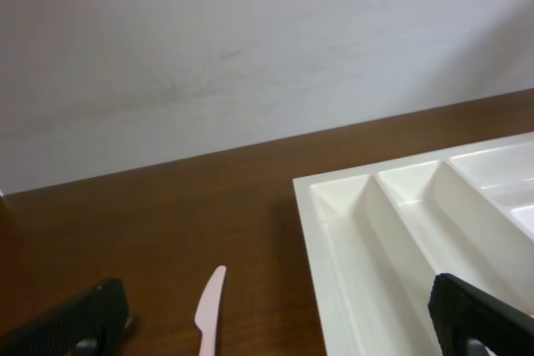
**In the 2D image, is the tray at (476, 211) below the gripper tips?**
No.

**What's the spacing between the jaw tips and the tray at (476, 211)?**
The fingertips are 29.0 cm from the tray.

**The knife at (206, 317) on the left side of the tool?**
Yes

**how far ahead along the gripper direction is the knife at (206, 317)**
Estimated 14.0 cm.

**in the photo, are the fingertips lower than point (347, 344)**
No.

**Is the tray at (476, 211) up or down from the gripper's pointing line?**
To aim directly at the tray at (476, 211), the end effector must shift, in its own frame, down.

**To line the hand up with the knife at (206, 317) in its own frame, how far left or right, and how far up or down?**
Move the gripper 6.9 cm left and 17.6 cm down.

